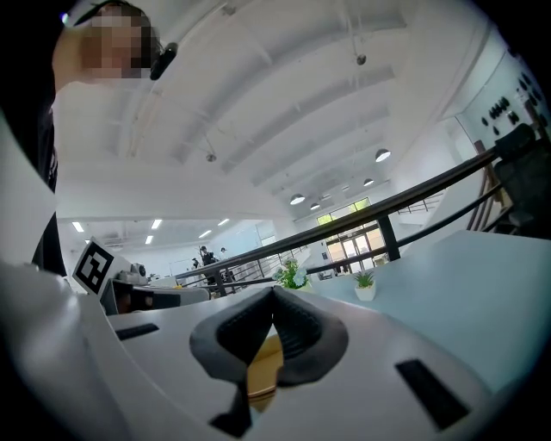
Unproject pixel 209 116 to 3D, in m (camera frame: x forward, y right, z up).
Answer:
(1.886, -1.225, 1.999)

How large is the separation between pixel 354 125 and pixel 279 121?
2.258m

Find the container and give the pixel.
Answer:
(263, 367)

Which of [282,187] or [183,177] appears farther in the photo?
[282,187]

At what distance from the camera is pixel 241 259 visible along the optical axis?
96.8 cm

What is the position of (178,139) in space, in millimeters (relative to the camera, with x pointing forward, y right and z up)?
(2018, -1957, 1692)

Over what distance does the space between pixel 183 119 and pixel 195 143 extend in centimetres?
60.9

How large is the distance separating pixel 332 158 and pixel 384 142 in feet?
6.737

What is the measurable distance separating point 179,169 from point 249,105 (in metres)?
2.209

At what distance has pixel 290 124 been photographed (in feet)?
8.831

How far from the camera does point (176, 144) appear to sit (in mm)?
2067

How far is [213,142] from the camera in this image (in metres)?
2.511

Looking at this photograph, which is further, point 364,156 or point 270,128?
point 364,156

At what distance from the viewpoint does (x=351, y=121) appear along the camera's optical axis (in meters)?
2.756

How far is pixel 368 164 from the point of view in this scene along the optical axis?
4277 millimetres

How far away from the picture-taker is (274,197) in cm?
566.0

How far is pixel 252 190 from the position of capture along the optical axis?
4736mm

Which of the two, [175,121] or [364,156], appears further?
[364,156]
